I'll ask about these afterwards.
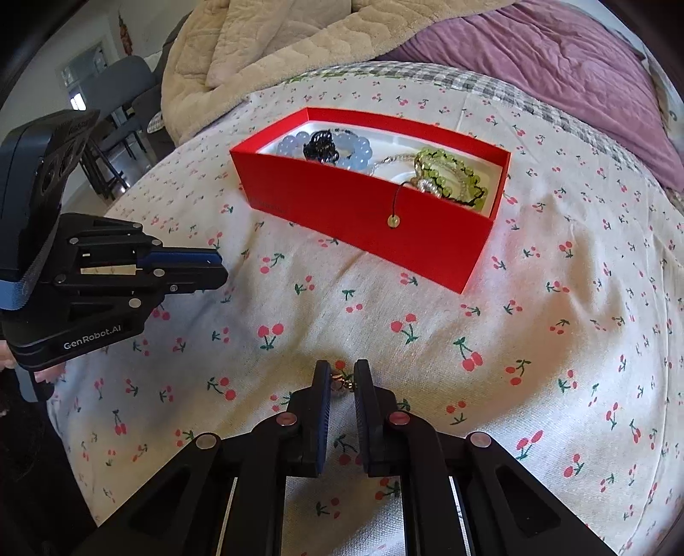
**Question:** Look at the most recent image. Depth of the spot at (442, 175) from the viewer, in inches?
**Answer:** 5.7

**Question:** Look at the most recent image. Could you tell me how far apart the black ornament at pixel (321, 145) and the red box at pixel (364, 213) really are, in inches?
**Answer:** 2.7

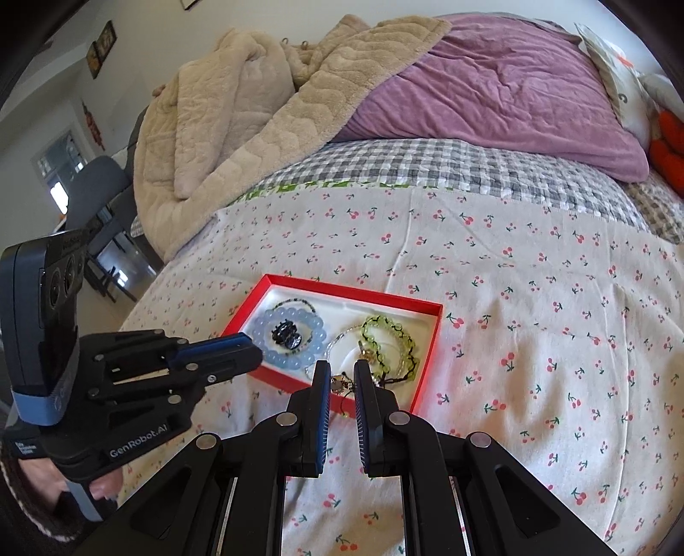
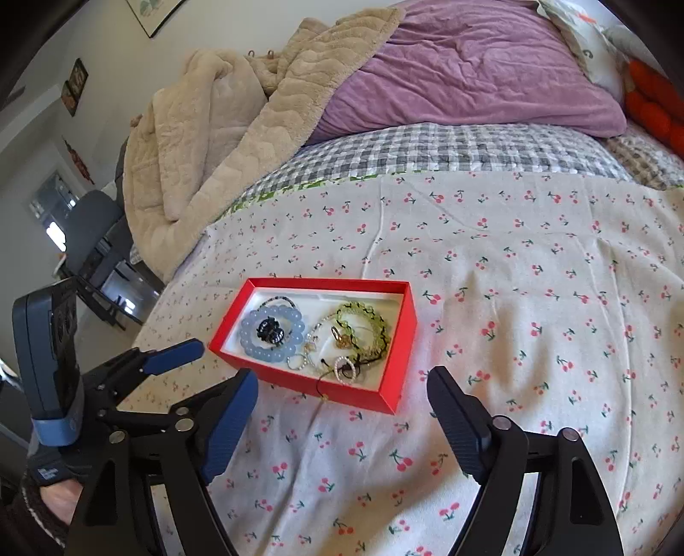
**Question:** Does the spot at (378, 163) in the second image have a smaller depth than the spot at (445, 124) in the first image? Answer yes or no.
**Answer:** No

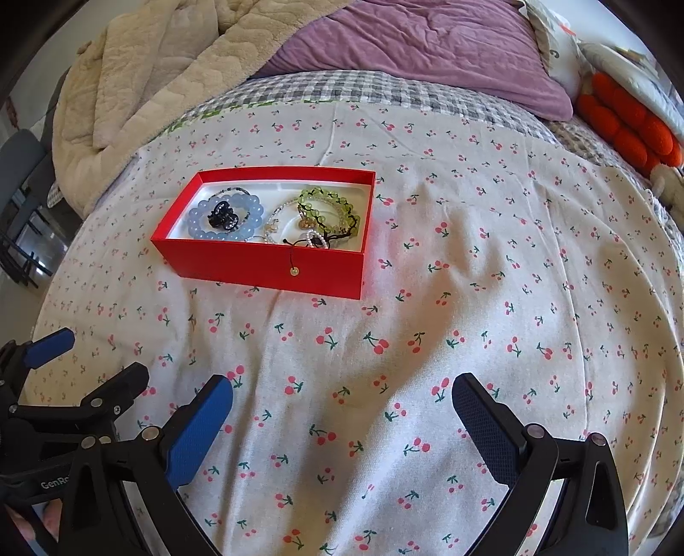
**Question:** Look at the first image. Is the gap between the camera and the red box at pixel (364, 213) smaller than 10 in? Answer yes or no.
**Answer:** Yes

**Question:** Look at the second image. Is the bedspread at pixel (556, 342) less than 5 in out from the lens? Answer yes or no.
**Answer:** No

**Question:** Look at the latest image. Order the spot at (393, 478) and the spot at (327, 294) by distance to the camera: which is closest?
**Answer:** spot at (393, 478)

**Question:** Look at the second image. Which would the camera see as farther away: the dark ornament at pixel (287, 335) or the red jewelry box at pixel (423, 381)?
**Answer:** dark ornament

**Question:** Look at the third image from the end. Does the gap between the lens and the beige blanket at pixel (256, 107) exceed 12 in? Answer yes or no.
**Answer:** Yes

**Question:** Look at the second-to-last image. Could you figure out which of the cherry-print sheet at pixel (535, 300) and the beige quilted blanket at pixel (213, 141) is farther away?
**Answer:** beige quilted blanket

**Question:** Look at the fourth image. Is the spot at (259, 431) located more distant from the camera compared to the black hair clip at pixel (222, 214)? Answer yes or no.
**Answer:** No

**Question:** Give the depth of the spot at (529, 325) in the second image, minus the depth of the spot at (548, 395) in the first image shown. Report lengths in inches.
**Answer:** 4.4

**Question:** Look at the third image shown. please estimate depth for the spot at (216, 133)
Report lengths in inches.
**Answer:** 24.1

